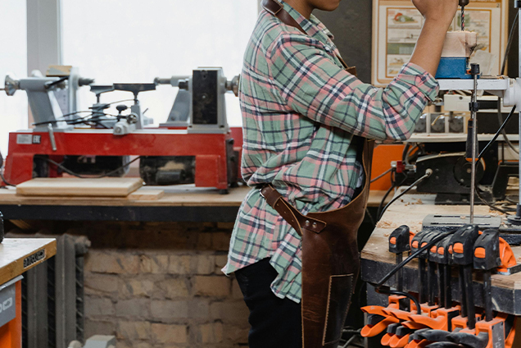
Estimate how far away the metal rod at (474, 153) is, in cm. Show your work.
Edges: (475, 64), (471, 223)
Real size ≈ 38.5 cm
Apparent size = sqrt((475 - 471)^2 + (223 - 64)^2) = 159 px
Focal length ≈ 1660 px
Depth = focal length * real size / apparent size = 1660 * 38.5 / 159 = 401.9 cm
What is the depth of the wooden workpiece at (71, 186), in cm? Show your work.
Edges: (16, 186), (140, 186)
Real size ≈ 38.4 cm
Apparent size = 140 - 16 = 124 px
Depth = focal length * real size / apparent size = 1660 * 38.4 / 124 = 514.1 cm
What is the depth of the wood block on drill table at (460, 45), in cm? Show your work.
Edges: (443, 44), (476, 43)
Real size ≈ 8.0 cm
Apparent size = sqrt((476 - 443)^2 + (44 - 43)^2) = 33 px
Depth = focal length * real size / apparent size = 1660 * 8.0 / 33 = 402.4 cm
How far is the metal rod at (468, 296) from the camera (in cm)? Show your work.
Edges: (466, 265), (470, 329)
Real size ≈ 14.3 cm
Apparent size = sqrt((470 - 466)^2 + (329 - 265)^2) = 64 px
Depth = focal length * real size / apparent size = 1660 * 14.3 / 64 = 370.9 cm
